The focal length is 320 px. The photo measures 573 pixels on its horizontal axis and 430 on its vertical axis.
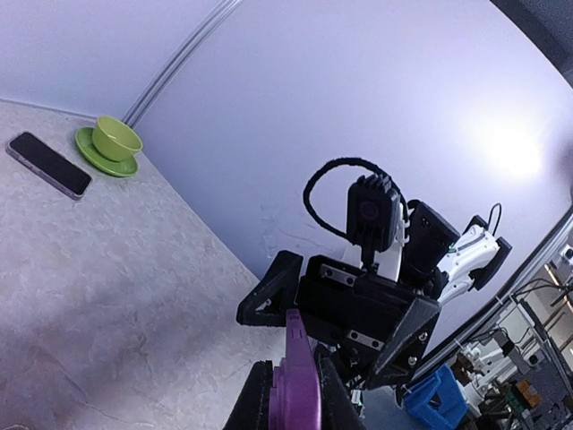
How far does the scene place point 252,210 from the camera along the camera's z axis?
755mm

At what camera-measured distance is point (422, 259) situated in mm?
299

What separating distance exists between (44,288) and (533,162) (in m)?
0.95

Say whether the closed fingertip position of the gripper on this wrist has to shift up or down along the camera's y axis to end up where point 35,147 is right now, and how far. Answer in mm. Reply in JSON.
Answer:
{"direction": "up", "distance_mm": 156}

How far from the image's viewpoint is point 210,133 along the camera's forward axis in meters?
0.76

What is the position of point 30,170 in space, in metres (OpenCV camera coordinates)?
(-0.372, -0.065, 0.350)

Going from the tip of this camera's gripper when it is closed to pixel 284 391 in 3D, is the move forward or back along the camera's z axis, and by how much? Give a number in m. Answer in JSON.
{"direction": "back", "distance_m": 0.023}

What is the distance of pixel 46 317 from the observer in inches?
9.28

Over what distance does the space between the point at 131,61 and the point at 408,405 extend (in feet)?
3.55

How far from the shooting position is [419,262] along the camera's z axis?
0.30 m

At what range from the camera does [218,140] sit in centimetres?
75.7

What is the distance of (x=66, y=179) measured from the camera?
0.40 meters

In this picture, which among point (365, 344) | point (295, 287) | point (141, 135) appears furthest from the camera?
point (141, 135)

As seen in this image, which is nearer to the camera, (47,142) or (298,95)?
(47,142)

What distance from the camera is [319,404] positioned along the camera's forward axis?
0.07 meters

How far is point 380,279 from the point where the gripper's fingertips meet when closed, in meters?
0.16

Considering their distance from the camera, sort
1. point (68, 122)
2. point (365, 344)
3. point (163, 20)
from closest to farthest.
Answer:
point (365, 344) → point (68, 122) → point (163, 20)

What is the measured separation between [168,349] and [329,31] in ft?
2.42

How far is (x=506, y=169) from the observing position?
625 mm

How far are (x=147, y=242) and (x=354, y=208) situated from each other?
0.37m

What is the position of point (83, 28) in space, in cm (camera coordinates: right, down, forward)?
(-39.1, -35.9, 44.4)

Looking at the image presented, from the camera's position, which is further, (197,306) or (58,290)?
(197,306)

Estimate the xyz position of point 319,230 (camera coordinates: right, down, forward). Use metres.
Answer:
(0.073, 0.035, 0.725)

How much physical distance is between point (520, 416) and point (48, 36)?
445.1cm

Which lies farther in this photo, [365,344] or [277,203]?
[277,203]

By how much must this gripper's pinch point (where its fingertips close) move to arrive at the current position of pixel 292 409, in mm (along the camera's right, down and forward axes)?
(0, -6, -31)

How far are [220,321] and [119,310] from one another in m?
0.17
